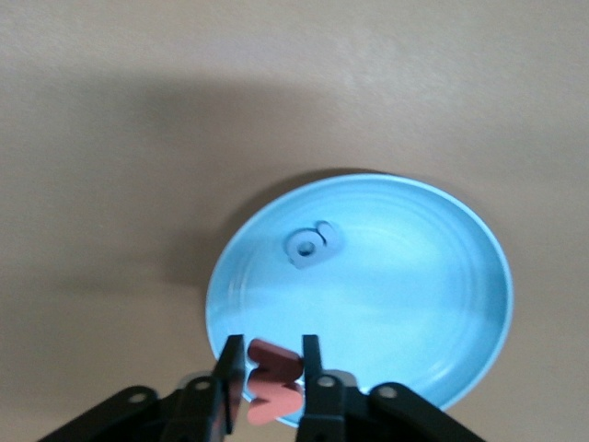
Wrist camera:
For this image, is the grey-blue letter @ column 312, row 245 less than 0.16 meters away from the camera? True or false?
False

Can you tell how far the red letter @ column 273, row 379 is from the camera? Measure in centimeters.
That's 14.5 centimeters.

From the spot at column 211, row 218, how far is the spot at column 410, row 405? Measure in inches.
Looks like 6.5 inches.

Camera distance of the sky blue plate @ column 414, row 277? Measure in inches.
About 9.5 inches.

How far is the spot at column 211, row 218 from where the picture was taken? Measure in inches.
Estimated at 9.1 inches.

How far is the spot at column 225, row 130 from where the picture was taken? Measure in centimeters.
That's 21.2 centimeters.

